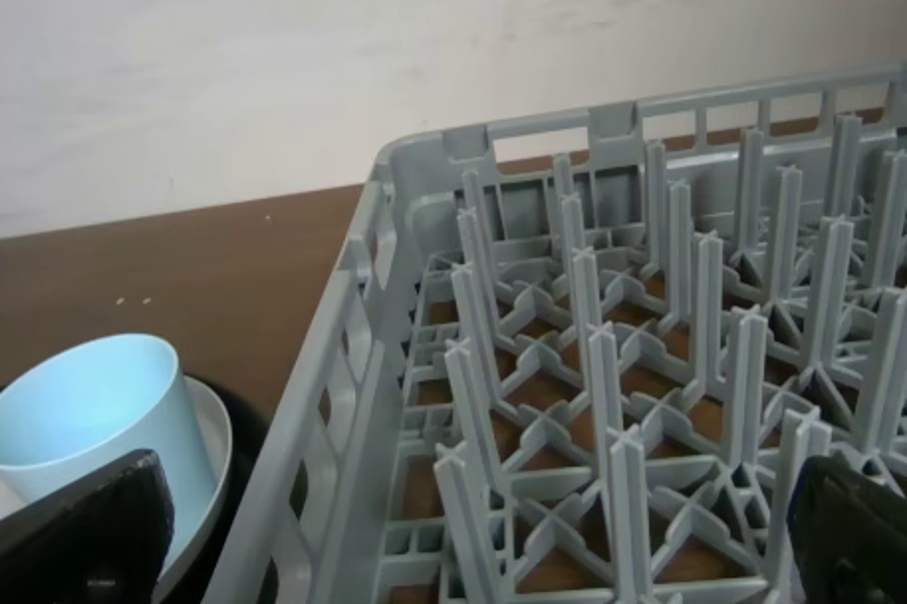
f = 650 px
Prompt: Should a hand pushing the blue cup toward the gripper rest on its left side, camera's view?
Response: Yes.

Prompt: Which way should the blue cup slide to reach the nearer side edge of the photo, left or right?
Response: Left.

